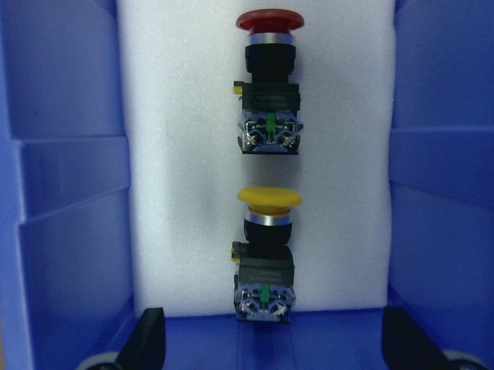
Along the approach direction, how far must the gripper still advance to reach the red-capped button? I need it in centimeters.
4.6

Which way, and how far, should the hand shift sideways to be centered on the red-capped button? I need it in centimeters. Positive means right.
+0.4

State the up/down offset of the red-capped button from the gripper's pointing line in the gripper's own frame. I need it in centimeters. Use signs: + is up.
+14.1

